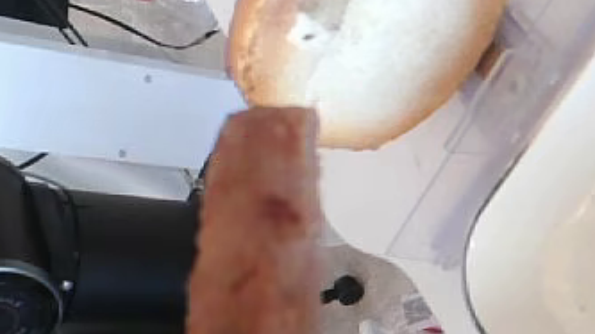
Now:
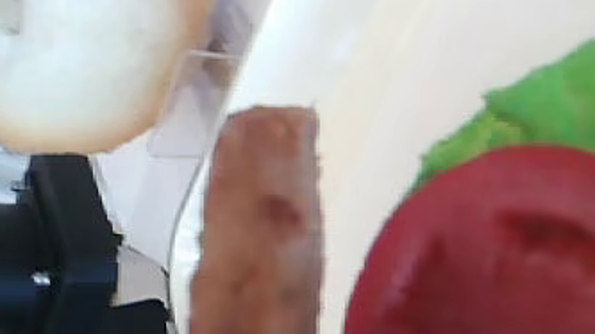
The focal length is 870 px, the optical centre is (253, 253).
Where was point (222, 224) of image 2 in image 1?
moved
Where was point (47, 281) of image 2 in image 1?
hidden
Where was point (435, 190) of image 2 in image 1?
out of view
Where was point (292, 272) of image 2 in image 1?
moved
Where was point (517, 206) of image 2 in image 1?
out of view
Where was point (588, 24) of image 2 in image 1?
out of view
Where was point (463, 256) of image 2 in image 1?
out of view
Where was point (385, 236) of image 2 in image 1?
out of view
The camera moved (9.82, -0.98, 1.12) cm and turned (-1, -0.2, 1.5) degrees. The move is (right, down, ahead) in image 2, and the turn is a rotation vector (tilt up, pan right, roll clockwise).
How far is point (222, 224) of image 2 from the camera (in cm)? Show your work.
In image 1: it moved, so can't triangulate
Depth by eye ≈ 10.7 cm
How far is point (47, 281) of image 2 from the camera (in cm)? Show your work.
In image 1: hidden, so can't triangulate
Depth by eye ≈ 43.7 cm
